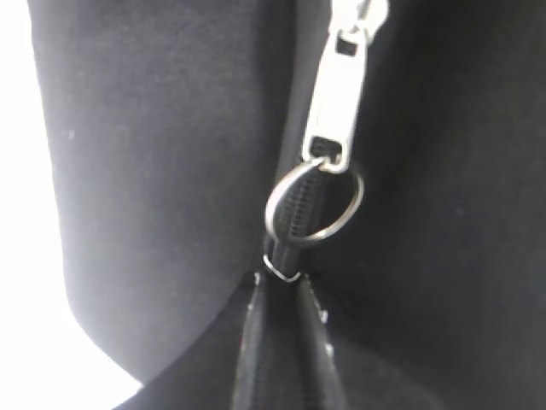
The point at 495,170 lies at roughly 0.101 m from the camera.
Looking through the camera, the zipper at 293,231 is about 0.108 m away.
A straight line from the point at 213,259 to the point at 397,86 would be 0.074 m long.
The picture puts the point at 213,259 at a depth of 0.132 m.
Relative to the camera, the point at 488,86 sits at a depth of 0.100 m.
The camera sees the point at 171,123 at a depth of 0.128 m.
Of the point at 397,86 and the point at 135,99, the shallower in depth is the point at 397,86.
